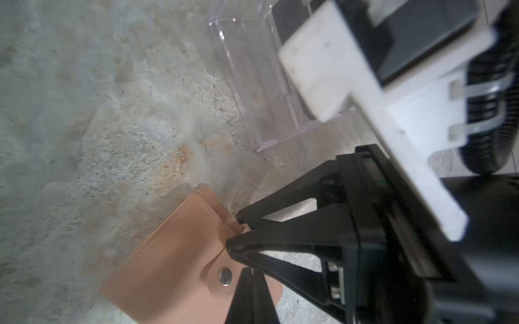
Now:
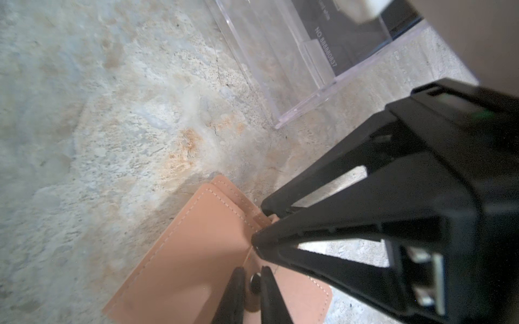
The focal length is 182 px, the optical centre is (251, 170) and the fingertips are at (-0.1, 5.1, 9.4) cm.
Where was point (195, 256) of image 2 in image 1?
[177, 251]
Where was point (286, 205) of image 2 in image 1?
[257, 217]
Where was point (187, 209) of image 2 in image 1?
[177, 213]
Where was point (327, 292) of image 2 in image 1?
[279, 288]
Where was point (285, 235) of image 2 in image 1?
[252, 243]
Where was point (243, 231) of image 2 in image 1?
[220, 235]
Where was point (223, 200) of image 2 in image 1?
[206, 209]
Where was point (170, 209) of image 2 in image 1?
[160, 211]
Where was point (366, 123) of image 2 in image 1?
[320, 167]
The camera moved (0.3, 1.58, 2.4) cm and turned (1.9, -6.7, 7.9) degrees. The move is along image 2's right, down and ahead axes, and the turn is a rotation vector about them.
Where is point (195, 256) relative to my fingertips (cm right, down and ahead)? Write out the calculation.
Match in image 1: (177, 251)
Lens distortion: small
With the camera's turn undone = (177, 251) rotated by (-1.9, 6.7, -7.9) degrees = (212, 263)
Shift in x = 212 - 195 = 17 px
Pixels from centre = 212 - 251 = -39 px
Depth = (focal length * move right - pixels from centre * move ahead) / shift = (182 * 0.3 - (-39) * 2.4) / 17 = (54.6 - (-93.6)) / 17 = 148.2 / 17 = 8.7 cm
Right of the camera ≈ -2.7 cm
Down from the camera ≈ 3.8 cm
Offset = (right, down, depth) - fingertips = (-2.7, 3.8, 8.7) - (-0.1, 5.1, 9.4) = (-2.6, -1.3, -0.7) cm
Would the fingertips close on that exact spot? maybe
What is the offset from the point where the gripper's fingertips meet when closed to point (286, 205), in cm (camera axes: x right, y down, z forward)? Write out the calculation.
Match in image 1: (257, 217)
Lens distortion: small, but non-square pixels can throw off triangulation
Estimated depth ≈ 10.7 cm
Right of the camera ≈ 2.1 cm
Down from the camera ≈ 1.9 cm
Offset = (right, down, depth) - fingertips = (2.1, 1.9, 10.7) - (-0.1, 5.1, 9.4) = (2.2, -3.2, 1.3) cm
Would the fingertips close on that exact spot? no
